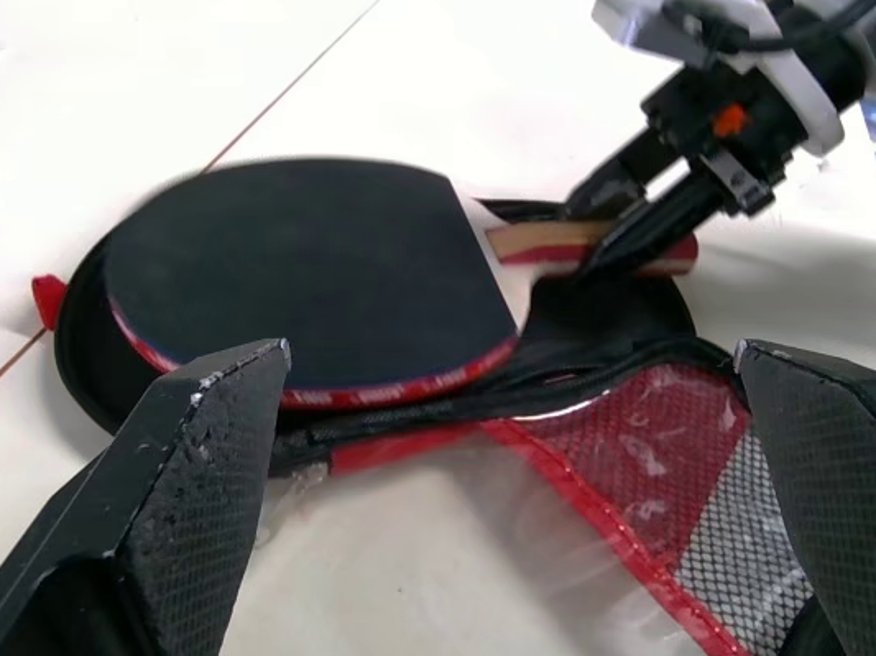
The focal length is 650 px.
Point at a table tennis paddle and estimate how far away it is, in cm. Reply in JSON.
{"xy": [313, 277], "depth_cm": 25.3}
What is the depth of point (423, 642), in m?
0.20
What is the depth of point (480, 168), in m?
0.37
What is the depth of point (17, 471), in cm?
22.1
